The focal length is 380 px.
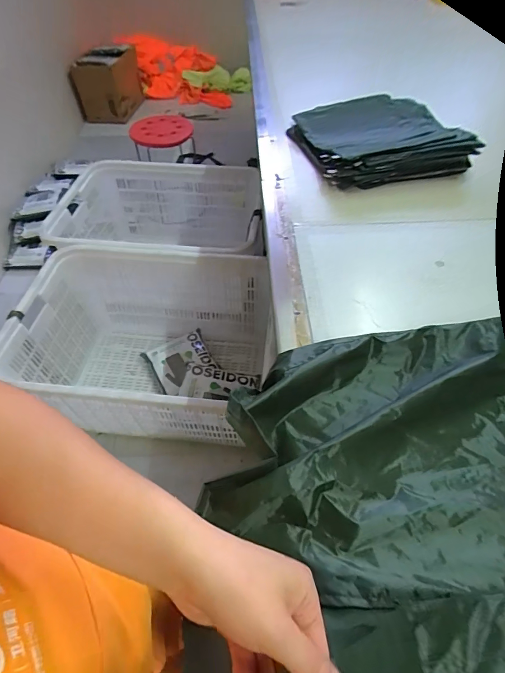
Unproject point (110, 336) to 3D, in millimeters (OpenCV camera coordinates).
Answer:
(-574, 1, 1539)

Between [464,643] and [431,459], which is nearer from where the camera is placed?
[464,643]

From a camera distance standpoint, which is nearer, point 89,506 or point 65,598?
point 89,506

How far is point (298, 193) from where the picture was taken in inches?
30.93

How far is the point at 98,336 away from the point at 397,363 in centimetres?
130.4

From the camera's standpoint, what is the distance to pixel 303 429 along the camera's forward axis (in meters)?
0.46

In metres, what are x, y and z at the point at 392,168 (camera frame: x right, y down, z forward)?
(0.284, -0.341, 0.773)

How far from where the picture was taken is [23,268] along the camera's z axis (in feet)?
5.86

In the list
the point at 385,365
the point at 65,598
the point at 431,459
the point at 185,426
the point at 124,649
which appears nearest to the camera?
the point at 65,598

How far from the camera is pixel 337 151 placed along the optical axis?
798 millimetres

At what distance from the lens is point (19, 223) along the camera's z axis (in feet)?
5.87

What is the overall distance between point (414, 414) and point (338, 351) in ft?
0.38

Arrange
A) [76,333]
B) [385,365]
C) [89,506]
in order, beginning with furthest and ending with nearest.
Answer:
[76,333] > [385,365] > [89,506]

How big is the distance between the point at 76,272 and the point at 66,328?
0.669ft

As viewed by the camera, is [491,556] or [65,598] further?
[491,556]

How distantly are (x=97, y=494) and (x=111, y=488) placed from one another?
0.49 inches

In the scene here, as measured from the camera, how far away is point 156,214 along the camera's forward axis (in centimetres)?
184.4

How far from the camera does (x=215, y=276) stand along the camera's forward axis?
1.35m

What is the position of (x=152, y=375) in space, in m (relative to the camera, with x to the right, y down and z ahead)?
(-0.378, 0.149, 1.431)

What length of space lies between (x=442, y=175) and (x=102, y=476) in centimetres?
86.0

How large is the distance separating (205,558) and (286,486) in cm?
18.2

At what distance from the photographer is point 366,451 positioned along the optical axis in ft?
1.37

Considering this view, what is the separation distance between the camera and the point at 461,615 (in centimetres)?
33.0
